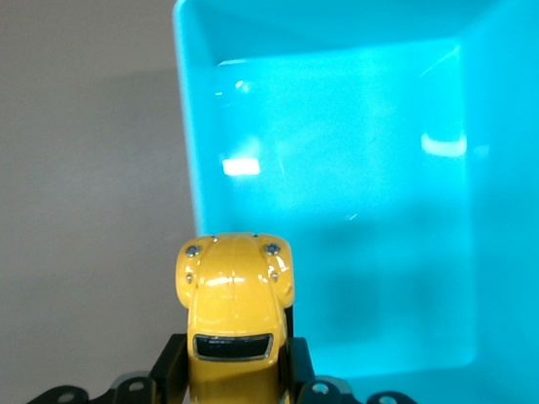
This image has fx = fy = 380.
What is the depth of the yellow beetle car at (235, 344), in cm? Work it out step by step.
True size ≈ 3.6 cm
Edges: (188, 346), (284, 343)
Size in pixels = √((284 - 188)² + (346 - 343)²) = 96 px
Depth = focal length · true size / size in pixels = 380 · 3.6 / 96 = 14.2 cm
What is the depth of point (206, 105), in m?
0.291
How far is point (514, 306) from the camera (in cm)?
29.4
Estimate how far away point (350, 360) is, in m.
0.354
